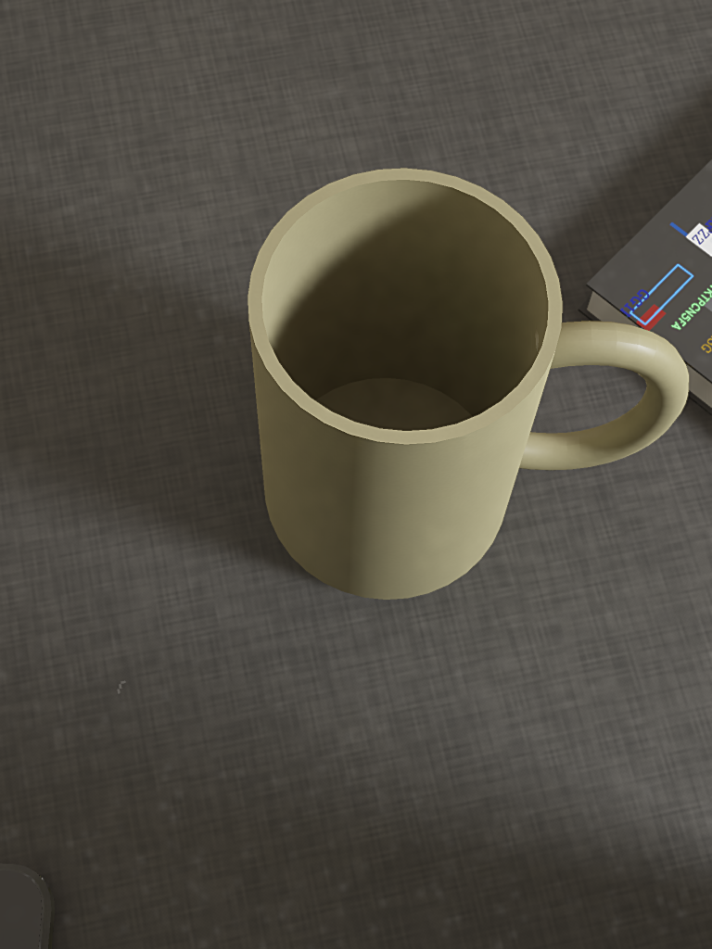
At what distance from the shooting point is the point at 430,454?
31.3cm

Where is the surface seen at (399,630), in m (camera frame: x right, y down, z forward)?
(0.011, 0.042, 0.398)

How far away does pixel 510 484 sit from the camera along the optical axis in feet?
1.211

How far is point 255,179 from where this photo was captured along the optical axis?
1.484 feet

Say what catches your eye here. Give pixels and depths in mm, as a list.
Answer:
- mug (420, 350): 404 mm

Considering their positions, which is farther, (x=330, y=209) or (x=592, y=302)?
(x=592, y=302)

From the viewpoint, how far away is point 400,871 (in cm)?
37.3

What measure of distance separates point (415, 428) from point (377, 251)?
7.1cm

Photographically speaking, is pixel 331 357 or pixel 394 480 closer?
pixel 394 480

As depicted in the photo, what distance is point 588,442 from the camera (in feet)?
1.265

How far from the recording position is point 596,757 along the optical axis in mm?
386

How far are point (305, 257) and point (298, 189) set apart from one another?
113 millimetres

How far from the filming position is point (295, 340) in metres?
0.375

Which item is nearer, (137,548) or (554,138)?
(137,548)

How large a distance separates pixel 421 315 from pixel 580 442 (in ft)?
0.173

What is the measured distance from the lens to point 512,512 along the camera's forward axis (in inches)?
16.21

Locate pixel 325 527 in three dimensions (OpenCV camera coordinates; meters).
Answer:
(-0.007, 0.013, 0.364)

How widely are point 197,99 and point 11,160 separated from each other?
0.060m
